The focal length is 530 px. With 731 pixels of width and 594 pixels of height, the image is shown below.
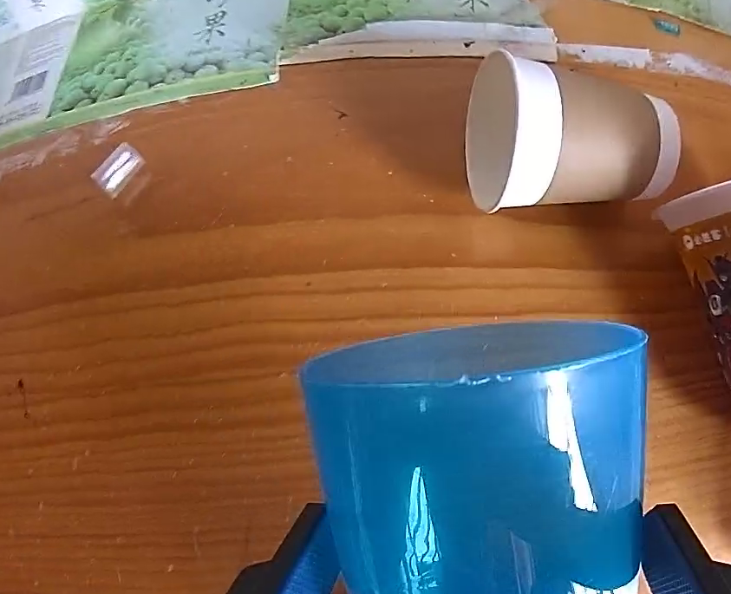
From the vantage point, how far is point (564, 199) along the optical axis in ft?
0.705

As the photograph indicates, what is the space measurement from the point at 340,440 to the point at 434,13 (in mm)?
271

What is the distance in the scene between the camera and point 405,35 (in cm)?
27.4

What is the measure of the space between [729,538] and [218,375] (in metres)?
0.259

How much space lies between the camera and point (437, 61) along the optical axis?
269mm

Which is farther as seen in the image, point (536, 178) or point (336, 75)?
point (336, 75)

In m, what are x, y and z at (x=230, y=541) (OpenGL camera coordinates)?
(-0.065, -0.104, -0.215)

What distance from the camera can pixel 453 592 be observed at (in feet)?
0.264

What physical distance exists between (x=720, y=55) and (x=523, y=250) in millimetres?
210

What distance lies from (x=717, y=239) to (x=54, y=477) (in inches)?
12.75

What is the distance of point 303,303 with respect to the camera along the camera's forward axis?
9.39 inches

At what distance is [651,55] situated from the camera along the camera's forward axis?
268 mm

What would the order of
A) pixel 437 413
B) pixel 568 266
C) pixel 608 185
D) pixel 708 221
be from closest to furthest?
pixel 437 413 → pixel 708 221 → pixel 608 185 → pixel 568 266

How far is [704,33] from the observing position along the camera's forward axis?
0.274 m

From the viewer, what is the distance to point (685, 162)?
248 millimetres

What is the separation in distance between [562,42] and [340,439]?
0.276 metres

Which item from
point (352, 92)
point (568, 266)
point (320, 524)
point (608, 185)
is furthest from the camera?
point (352, 92)

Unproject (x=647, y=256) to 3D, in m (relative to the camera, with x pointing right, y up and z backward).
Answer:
(0.136, 0.023, -0.235)

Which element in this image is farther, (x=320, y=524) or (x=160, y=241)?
(x=160, y=241)

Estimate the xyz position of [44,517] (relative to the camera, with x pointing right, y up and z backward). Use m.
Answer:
(-0.173, -0.101, -0.222)

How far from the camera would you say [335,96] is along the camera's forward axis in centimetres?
26.6

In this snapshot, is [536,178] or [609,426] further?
[536,178]

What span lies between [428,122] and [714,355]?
0.185 meters
